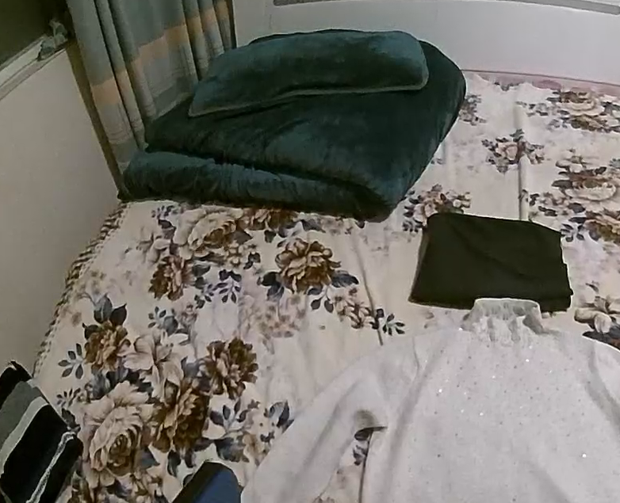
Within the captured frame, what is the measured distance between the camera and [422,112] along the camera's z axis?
1262 millimetres

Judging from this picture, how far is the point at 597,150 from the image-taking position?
48.89 inches

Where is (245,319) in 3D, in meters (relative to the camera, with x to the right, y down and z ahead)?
(-0.134, 0.134, 0.981)

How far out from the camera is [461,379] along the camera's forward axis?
77.8 cm

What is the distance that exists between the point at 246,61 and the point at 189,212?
48.2 cm

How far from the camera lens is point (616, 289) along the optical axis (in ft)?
2.794

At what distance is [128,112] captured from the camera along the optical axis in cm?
153.5

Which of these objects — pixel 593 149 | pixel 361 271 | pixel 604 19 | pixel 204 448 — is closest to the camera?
pixel 204 448

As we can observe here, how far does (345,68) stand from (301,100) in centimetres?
15.1

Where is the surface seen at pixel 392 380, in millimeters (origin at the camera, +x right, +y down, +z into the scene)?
(141, 224, 813)

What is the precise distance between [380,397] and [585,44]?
64.22 inches

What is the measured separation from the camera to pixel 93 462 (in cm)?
80.2

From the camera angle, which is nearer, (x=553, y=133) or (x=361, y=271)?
(x=361, y=271)

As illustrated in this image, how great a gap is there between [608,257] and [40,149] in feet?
5.132

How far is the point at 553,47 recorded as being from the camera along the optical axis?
1.624 metres

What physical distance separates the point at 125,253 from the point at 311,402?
67.7 cm

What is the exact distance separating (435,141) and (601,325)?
2.254ft

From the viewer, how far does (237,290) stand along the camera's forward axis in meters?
1.043

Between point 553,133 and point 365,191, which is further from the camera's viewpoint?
point 553,133

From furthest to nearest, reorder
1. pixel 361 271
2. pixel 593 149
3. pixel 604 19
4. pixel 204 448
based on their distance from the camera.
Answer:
pixel 604 19 > pixel 593 149 > pixel 361 271 > pixel 204 448

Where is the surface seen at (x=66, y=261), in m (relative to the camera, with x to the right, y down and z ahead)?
(-0.801, 0.002, 1.437)

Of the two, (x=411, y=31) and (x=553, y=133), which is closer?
(x=553, y=133)

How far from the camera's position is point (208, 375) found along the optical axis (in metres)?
0.898
